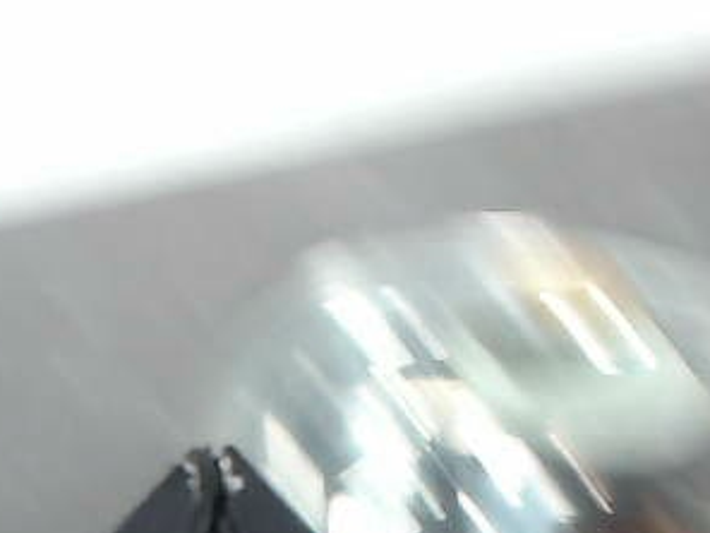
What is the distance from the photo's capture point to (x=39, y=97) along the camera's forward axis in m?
0.827

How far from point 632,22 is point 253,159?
1.258 ft

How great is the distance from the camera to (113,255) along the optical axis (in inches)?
30.24

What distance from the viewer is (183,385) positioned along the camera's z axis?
634 mm

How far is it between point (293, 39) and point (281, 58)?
18 millimetres

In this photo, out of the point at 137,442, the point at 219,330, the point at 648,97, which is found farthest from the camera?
the point at 648,97

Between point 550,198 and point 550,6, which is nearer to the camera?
point 550,198

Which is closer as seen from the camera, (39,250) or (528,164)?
(39,250)

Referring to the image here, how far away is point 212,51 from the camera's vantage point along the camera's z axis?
873 millimetres

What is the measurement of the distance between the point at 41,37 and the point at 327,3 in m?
0.236

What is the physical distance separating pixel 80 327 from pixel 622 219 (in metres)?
0.385

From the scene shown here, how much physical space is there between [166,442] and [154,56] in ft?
1.244

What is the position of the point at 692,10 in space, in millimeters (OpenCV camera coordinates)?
(307, -236, 1058)

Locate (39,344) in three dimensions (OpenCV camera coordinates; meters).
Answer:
(-0.199, 0.050, 0.670)

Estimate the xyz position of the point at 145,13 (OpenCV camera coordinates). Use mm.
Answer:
(-162, -197, 834)

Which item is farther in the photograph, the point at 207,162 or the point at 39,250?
the point at 207,162

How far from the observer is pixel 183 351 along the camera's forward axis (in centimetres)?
66.4

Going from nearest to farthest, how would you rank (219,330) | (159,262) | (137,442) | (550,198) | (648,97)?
(137,442), (219,330), (159,262), (550,198), (648,97)

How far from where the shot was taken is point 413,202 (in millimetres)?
827

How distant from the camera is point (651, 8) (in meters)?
1.040

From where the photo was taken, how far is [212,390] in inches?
24.77

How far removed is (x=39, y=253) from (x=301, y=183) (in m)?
0.214

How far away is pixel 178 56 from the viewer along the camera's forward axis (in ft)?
2.827
